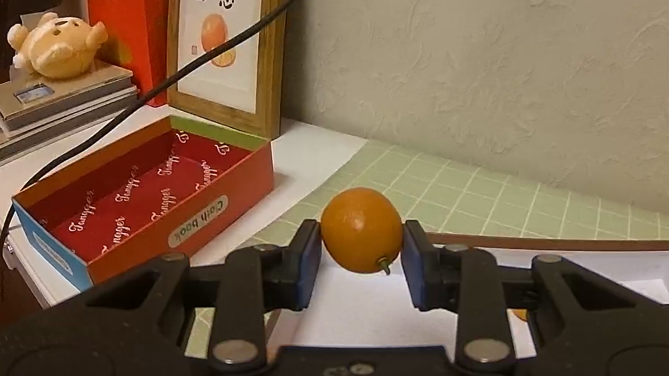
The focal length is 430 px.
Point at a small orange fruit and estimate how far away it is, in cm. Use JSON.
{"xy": [361, 226], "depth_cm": 14.2}
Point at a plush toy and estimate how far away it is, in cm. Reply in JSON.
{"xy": [59, 48], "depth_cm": 58.8}
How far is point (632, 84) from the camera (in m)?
0.41
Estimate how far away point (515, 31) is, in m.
0.46
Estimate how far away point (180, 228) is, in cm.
33.5
